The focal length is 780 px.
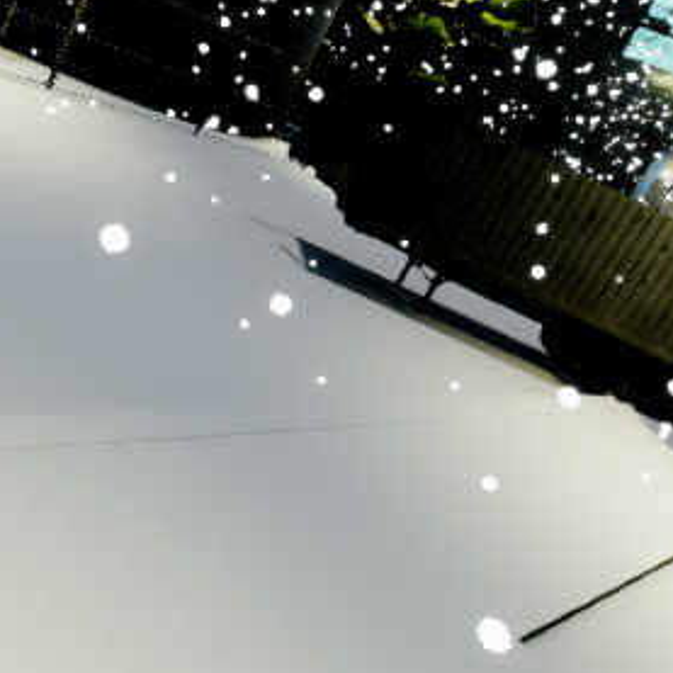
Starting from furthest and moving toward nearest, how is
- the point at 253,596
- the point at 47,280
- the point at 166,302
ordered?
the point at 166,302, the point at 47,280, the point at 253,596

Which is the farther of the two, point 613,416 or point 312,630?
point 613,416

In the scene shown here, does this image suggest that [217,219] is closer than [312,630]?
No

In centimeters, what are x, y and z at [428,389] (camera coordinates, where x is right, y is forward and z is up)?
(126, 1224, -69)

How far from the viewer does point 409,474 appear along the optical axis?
8640 millimetres

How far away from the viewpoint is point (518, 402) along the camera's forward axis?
42.5 ft

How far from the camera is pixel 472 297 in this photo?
66.1 feet

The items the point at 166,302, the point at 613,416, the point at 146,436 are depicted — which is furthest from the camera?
the point at 613,416

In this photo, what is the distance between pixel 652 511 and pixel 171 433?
297 inches

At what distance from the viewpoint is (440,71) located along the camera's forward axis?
29295 mm

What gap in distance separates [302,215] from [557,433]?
8583mm

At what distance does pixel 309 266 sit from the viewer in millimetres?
15051

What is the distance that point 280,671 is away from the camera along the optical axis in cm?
518

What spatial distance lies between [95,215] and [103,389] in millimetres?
4914

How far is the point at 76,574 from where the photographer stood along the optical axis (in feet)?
15.8

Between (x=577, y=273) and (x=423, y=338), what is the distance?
3.25m

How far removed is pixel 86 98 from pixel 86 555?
15594 millimetres

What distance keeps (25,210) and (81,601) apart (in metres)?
6.84

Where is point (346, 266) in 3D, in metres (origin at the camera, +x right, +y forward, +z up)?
(0.13, 16.52, 1.54)

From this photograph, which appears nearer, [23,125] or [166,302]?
[166,302]

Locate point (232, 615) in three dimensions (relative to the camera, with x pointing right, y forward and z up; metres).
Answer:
(-0.72, 5.34, -1.75)

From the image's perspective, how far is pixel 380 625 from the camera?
617 centimetres

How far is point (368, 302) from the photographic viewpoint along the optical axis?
48.7ft
